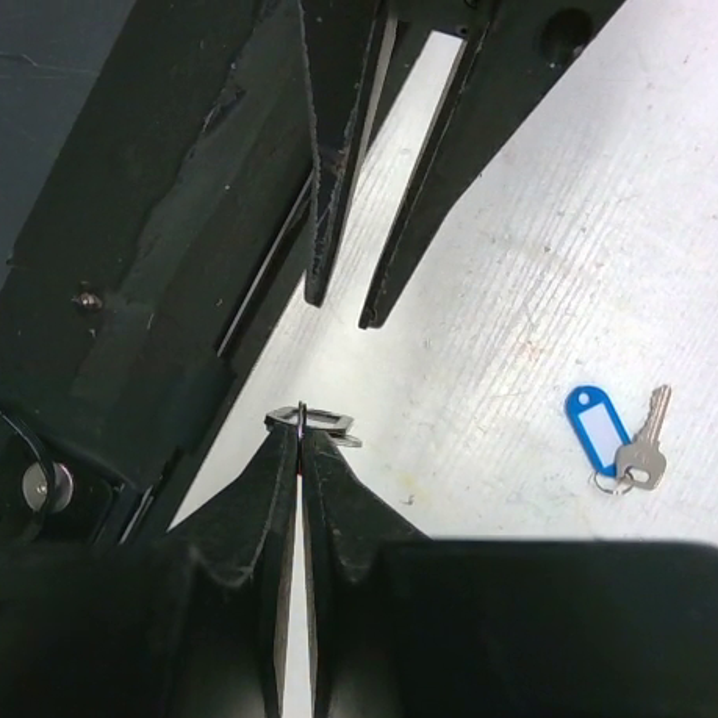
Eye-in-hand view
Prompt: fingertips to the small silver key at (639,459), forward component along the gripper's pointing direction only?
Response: approx. 3.2 in

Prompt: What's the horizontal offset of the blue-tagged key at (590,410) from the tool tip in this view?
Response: right: 5.7 in

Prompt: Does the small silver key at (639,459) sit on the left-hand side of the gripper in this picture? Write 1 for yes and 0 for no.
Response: 0

